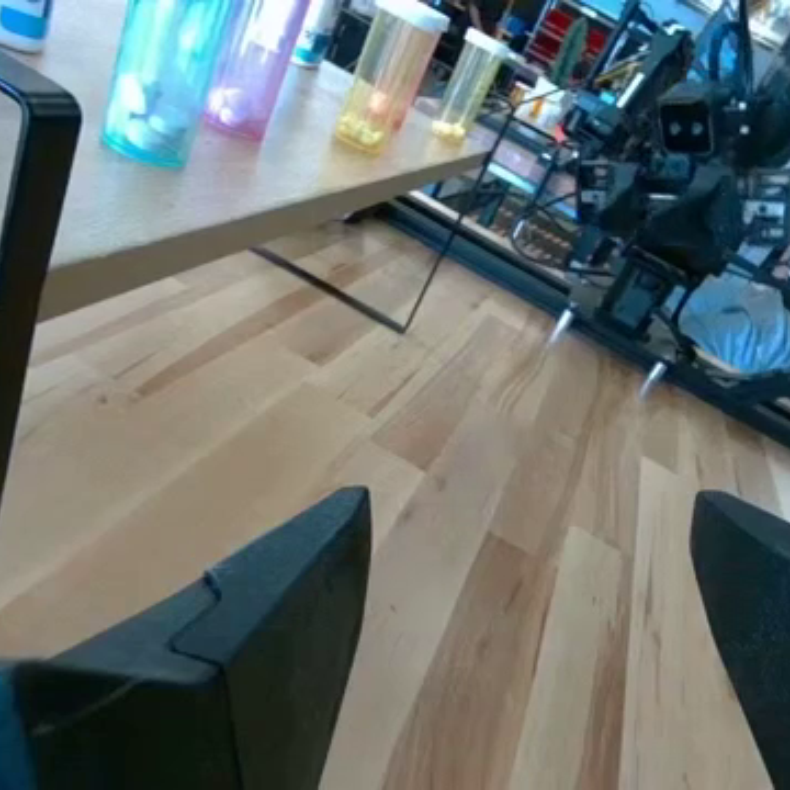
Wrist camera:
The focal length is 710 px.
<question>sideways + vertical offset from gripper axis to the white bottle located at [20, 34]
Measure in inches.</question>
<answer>5.9 in to the left, 3.4 in up</answer>
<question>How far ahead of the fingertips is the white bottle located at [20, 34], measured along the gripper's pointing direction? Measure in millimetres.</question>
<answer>141 mm</answer>
